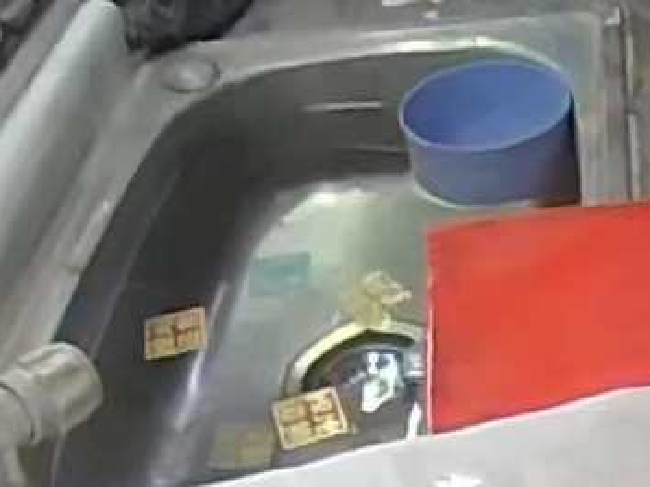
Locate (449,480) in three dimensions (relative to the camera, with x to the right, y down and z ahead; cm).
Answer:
(5.3, 10.0, 51.0)

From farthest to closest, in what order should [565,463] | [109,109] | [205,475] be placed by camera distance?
1. [109,109]
2. [205,475]
3. [565,463]

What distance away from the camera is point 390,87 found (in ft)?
2.922

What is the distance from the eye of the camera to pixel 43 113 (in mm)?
779

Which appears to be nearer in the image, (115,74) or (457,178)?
(457,178)

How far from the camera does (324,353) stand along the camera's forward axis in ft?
2.462

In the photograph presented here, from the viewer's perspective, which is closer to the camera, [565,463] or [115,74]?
[565,463]

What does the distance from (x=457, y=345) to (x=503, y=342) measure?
2.3 centimetres

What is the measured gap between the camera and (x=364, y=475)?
1.737 feet

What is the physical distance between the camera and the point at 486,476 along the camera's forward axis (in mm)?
508

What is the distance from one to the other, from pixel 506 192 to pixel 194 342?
0.224 metres

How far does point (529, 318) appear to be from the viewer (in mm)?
608

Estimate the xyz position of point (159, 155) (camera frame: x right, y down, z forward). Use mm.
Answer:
(-106, -57, 835)

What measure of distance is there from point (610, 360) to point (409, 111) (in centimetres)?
28.7

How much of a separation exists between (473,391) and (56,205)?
0.319m

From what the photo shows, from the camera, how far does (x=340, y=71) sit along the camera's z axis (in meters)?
0.895

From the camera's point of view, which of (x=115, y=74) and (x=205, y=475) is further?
(x=115, y=74)

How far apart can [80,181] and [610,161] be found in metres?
0.333

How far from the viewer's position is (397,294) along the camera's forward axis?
2.424 feet

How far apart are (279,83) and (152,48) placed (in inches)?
3.96

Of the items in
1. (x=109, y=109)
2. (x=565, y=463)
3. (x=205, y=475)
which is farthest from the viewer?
(x=109, y=109)

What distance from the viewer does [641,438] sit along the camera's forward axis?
1.683ft

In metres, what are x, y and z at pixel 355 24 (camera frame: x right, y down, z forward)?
(0.024, -0.159, 0.905)
